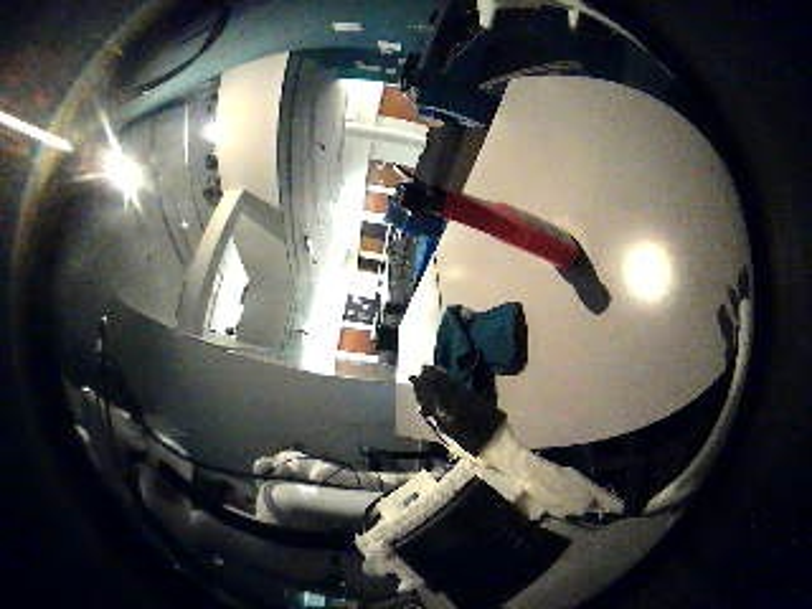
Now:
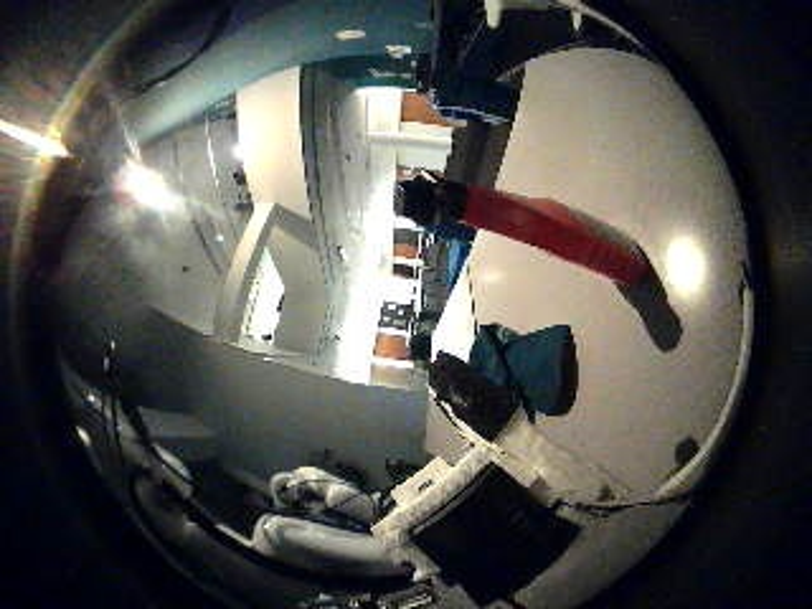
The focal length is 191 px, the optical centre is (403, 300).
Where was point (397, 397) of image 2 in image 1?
[363, 388]
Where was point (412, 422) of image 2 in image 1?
[380, 412]
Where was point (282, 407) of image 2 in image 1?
[249, 402]
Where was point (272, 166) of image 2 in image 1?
[246, 152]
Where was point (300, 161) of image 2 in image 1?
[274, 148]
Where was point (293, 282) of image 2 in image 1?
[257, 274]
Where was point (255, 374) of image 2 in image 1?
[218, 368]
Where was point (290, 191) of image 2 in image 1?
[261, 178]
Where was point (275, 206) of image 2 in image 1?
[243, 193]
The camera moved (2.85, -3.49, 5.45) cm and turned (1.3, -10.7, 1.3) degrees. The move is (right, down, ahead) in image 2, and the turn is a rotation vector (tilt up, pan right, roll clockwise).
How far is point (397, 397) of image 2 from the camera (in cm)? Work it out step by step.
Match in image 1: (363, 388)
Lens distortion: small
Without the rotation = (363, 388) rotated by (-1.3, 10.7, -1.3) degrees = (401, 392)
Disparity in y = 392 − 397 = -5 px, too small to triangulate
Estimated depth ≈ 209.6 cm
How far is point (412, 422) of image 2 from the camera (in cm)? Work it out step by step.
Match in image 1: (380, 412)
Lens distortion: too large to triangulate
Estimated depth ≈ 200.7 cm
